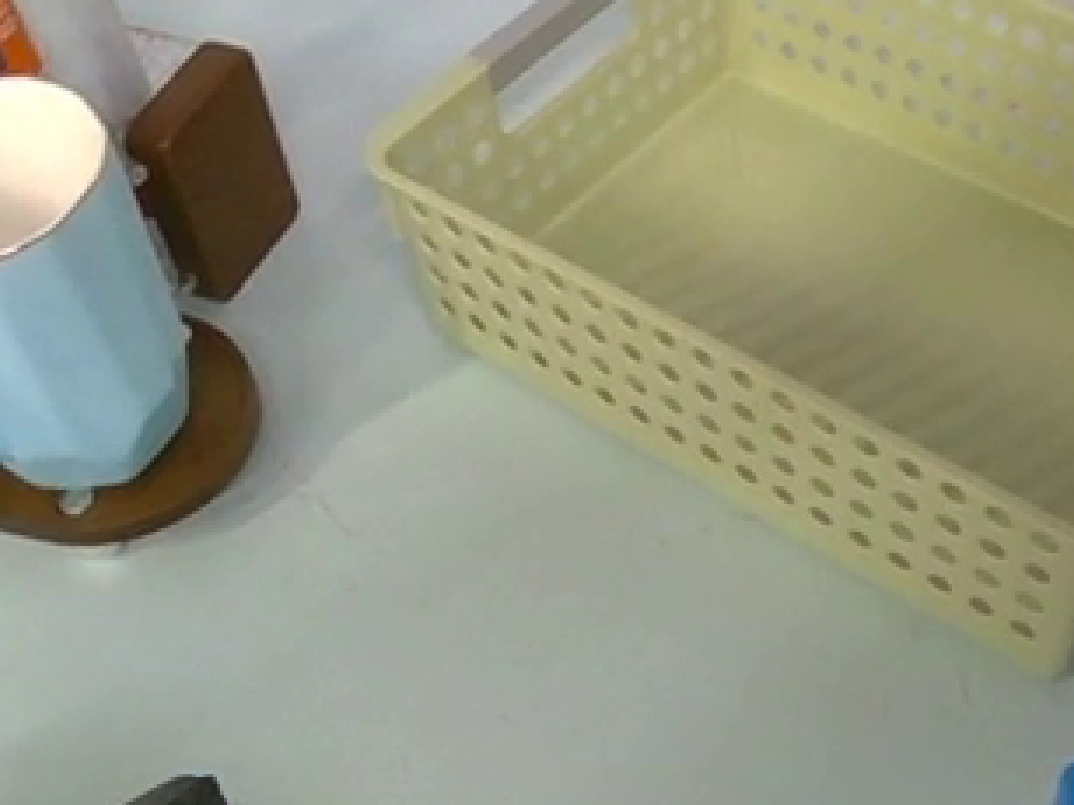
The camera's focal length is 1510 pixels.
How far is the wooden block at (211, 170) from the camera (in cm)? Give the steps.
Real size ≈ 8.1 cm
Endpoints: (180, 70), (246, 281)
Size in the image = √((246 − 180)² + (281 − 70)²) = 221 px
Distance from the camera = focal length × real size ÷ size in the image = 1510 × 8.1 ÷ 221 = 55.3 cm
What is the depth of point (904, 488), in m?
0.441
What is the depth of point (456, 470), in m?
0.531
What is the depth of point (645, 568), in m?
0.504
